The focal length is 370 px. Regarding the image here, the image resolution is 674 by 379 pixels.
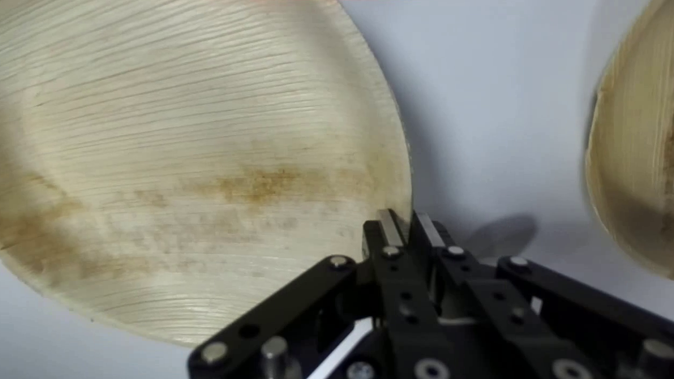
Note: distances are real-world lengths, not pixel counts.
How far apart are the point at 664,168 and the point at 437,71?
0.177 metres

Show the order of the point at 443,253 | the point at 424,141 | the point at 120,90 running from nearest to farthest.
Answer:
1. the point at 443,253
2. the point at 120,90
3. the point at 424,141

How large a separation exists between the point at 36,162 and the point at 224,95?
13.1 centimetres

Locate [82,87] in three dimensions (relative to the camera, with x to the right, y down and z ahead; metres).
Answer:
(-0.144, -0.058, 0.205)

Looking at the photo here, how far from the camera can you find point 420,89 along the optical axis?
22.5 centimetres

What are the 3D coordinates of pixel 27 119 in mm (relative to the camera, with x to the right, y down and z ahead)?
(-184, -41, 215)

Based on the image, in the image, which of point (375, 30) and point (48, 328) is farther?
point (48, 328)

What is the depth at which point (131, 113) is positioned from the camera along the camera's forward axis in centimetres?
20.9

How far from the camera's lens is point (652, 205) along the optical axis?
265mm

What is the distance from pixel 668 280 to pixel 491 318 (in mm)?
308

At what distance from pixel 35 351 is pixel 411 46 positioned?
0.355 m

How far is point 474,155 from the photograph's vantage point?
24.4 cm

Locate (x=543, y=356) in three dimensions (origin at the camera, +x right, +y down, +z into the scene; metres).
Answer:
(0.042, 0.034, 0.076)

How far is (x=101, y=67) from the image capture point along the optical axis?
0.198 m

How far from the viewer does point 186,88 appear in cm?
20.0

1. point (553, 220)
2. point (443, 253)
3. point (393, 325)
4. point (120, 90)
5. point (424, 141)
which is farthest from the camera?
point (553, 220)

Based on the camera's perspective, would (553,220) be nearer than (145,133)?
No

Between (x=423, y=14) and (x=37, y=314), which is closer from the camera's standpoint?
(x=423, y=14)

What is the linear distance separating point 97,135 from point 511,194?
0.269m

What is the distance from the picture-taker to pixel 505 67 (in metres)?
0.223

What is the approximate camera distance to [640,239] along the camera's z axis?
10.59 inches

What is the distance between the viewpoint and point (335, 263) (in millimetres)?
122

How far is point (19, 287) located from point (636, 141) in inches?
17.20
